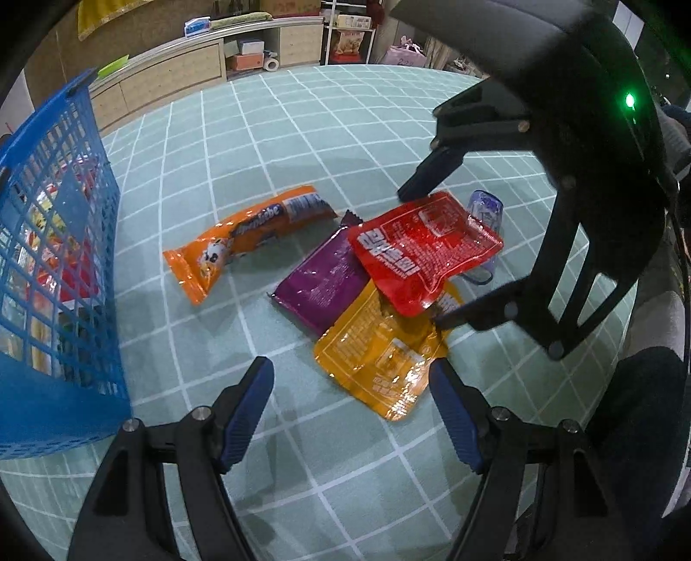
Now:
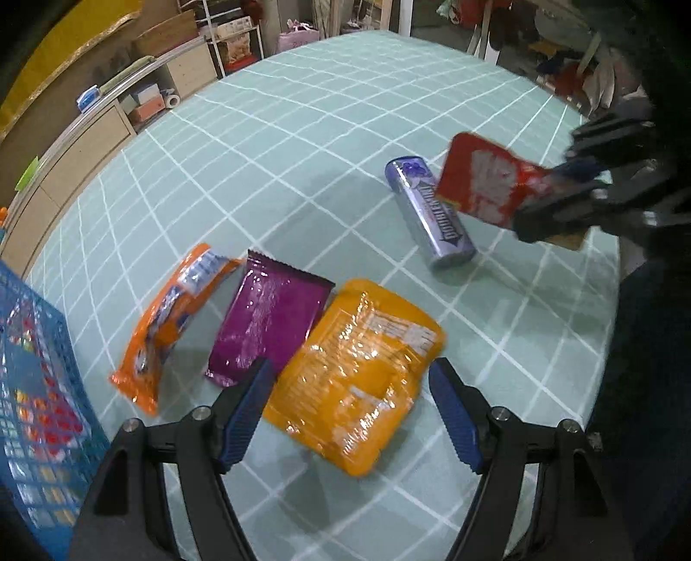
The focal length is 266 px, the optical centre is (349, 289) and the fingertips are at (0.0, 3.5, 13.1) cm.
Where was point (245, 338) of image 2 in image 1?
[327, 277]
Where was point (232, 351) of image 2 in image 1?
[308, 283]
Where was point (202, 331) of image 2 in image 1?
[271, 257]
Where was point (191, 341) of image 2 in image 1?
[257, 261]
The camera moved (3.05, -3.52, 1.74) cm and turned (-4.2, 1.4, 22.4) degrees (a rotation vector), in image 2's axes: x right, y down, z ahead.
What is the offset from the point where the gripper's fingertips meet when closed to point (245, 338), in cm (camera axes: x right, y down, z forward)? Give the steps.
In image 1: (327, 277)
Lens distortion: small
With the camera's turn undone = (327, 277) rotated by (4.2, -1.4, -22.4) degrees = (314, 268)
Disparity in y = 268 - 338 = -70 px
Pixels from centre = 268 - 289 = -21 px
Depth = (focal length × move down - pixels from centre × move ahead) / disparity = (266 × (-3.52) - (-21) × 1.74) / (-70) = (-936.32 - (-36.54)) / (-70) = -899.78 / (-70) = 12.9 cm
Right of the camera ≈ -5.4 cm
Down from the camera ≈ 2.6 cm
Offset = (right, down, depth) - fingertips = (-5.4, 2.6, 12.9) - (0.0, 3.5, 13.1) = (-5.4, -0.9, -0.2) cm
Is that point where the fingertips would close? no
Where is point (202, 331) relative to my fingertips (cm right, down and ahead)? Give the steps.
In image 1: (271, 257)
Lens distortion: too large to triangulate
Estimated depth ≈ 13.0 cm
Right of the camera ≈ -8.2 cm
Down from the camera ≈ 2.3 cm
Offset = (right, down, depth) - fingertips = (-8.2, 2.3, 13.0) - (0.0, 3.5, 13.1) = (-8.2, -1.2, -0.1) cm
Is that point where the fingertips would close? no
